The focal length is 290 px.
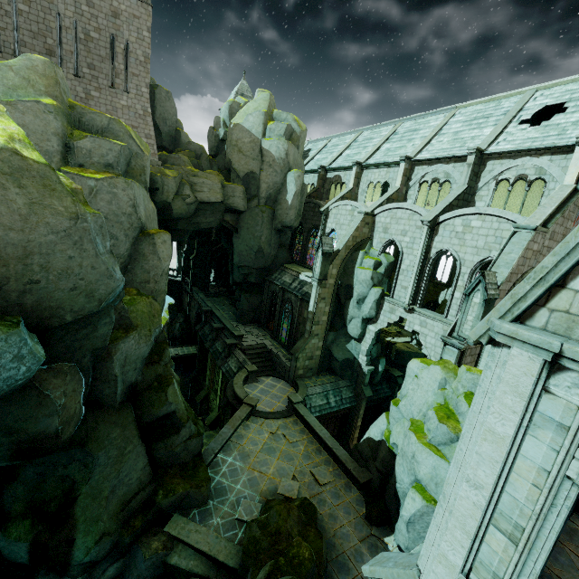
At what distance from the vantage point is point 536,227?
46.5 feet

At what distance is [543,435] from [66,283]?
10929mm

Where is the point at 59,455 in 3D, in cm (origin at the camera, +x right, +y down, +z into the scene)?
(-885, 638, 1113)

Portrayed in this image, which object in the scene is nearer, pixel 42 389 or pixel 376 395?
pixel 42 389

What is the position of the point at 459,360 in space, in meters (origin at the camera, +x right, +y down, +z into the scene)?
(8.20, 3.43, 14.00)

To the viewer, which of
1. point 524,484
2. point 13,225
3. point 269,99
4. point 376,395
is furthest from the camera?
point 269,99

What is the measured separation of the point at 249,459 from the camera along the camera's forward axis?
17.0 m

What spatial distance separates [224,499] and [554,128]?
28.9 m

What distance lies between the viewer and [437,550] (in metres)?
5.30

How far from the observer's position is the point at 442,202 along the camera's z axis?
20.3m

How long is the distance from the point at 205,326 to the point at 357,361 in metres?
18.4

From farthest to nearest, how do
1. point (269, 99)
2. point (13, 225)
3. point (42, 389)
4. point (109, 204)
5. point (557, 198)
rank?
point (269, 99) > point (557, 198) > point (109, 204) > point (42, 389) > point (13, 225)

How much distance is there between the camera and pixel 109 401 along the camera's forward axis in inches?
476

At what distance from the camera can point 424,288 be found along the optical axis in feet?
68.0

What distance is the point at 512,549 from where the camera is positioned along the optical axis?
439 cm

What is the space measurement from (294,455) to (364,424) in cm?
1469

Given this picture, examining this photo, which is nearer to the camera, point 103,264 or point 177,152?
point 103,264

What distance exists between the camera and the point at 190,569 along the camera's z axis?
11.6 m

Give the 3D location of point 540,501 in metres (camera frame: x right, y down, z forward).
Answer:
(3.54, 2.99, 4.08)

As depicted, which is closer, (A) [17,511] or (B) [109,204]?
(A) [17,511]

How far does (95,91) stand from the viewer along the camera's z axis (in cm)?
2208

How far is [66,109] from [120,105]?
10.9 metres

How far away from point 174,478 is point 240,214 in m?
23.0
